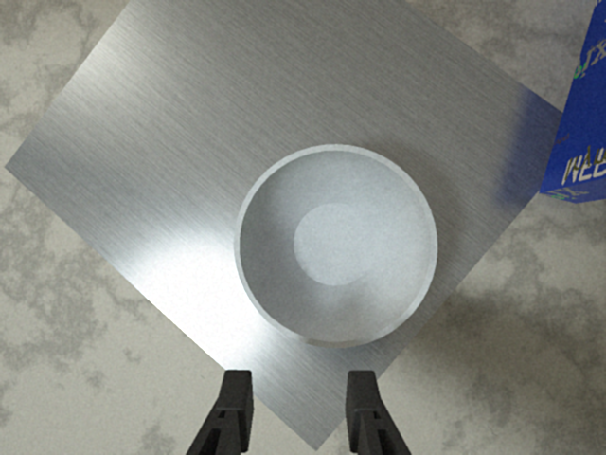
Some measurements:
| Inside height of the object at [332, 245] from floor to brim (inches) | 1.6 |
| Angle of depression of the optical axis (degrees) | 83 |
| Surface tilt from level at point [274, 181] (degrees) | 76 |
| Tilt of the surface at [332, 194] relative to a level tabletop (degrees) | 49 |
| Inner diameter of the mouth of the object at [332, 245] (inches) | 3.6 |
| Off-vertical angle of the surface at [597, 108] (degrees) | 0 |
